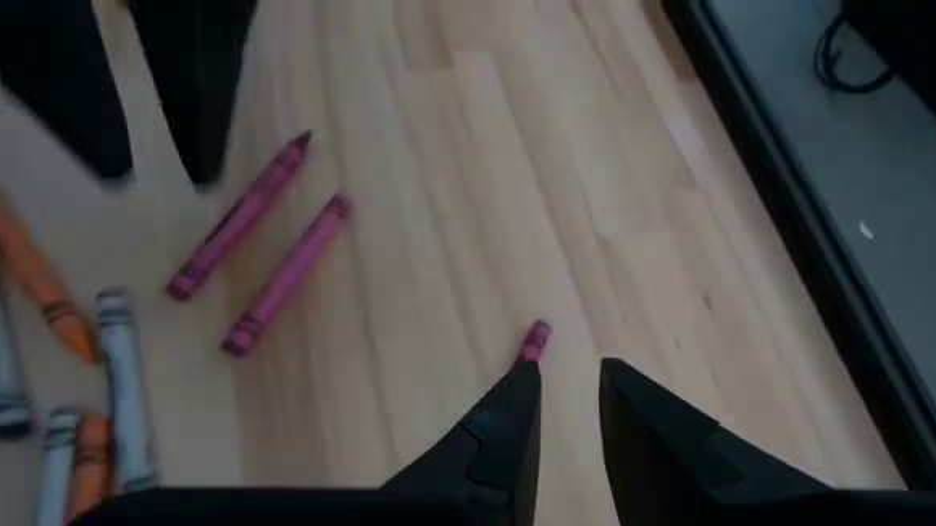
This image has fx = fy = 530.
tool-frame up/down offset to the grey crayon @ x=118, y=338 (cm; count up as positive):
-2.2
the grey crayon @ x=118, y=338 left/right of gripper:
left
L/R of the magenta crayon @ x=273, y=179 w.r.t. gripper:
left
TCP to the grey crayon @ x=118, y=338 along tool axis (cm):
6.6
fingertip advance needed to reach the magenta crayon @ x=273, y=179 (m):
0.127
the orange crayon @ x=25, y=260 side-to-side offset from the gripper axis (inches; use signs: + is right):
-7.3
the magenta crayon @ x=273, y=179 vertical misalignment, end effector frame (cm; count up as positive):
2.3
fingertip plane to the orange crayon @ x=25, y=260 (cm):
7.9
